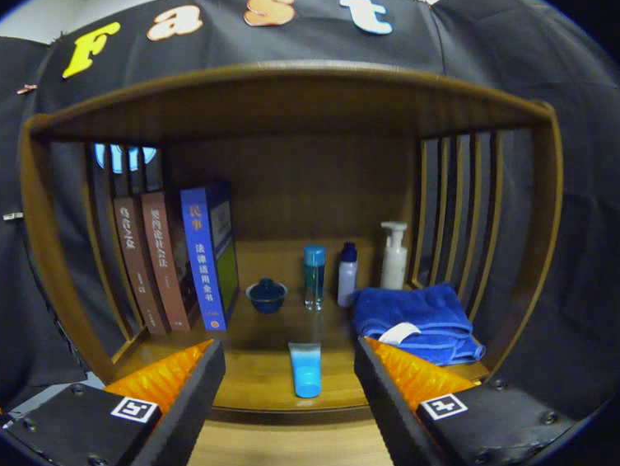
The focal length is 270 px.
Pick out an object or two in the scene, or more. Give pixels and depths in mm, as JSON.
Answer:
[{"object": "worktop", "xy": [260, 376], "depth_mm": 303}]

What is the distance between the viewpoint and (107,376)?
0.733 ft

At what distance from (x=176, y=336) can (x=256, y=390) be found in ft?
0.61

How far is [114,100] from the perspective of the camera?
0.520 feet

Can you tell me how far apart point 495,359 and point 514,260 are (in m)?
0.62

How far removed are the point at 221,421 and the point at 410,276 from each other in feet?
1.53

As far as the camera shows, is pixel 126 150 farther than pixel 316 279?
No

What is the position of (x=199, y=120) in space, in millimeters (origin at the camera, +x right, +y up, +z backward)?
(-139, 168, -298)

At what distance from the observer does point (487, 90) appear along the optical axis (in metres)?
0.17

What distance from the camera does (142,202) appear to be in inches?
12.54

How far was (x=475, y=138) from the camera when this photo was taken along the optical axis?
0.33 m

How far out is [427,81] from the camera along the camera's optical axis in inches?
6.99

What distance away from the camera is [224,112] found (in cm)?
28.0

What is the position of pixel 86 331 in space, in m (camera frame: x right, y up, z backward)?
(-0.260, -0.132, -0.213)

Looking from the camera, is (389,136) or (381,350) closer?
(381,350)

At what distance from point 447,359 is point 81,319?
1.467ft

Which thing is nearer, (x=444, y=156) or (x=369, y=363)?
(x=369, y=363)

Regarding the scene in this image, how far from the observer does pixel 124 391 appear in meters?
0.07
